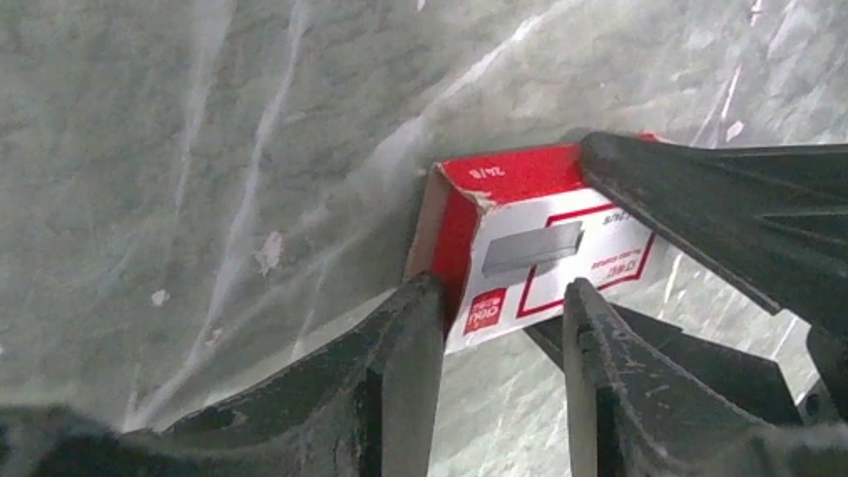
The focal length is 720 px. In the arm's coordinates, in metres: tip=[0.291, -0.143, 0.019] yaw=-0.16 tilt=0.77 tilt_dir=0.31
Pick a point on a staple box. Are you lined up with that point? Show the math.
Staple box: at (521, 230)
Going straight down, the gripper lands at: (451, 246)
Offset right in the picture ≈ 0.005 m
Offset up in the picture ≈ 0.011 m
Picture right, in the arm's axes = (cos(yaw), sin(yaw)) = (cos(-0.16), sin(-0.16)) = (0.987, -0.159)
Picture up, in the arm's axes = (-sin(yaw), cos(yaw)) = (0.159, 0.987)
Move = offset right · picture right + offset up · picture up = 0.005 · (0.987, -0.159) + 0.011 · (0.159, 0.987) = (0.007, 0.010) m
Goal = tip + move = (0.291, -0.143) + (0.007, 0.010) = (0.298, -0.133) m
Length of the move = √(0.007² + 0.010²) = 0.012 m
Lined up (within 0.02 m)? 0.012 < 0.02, so yes
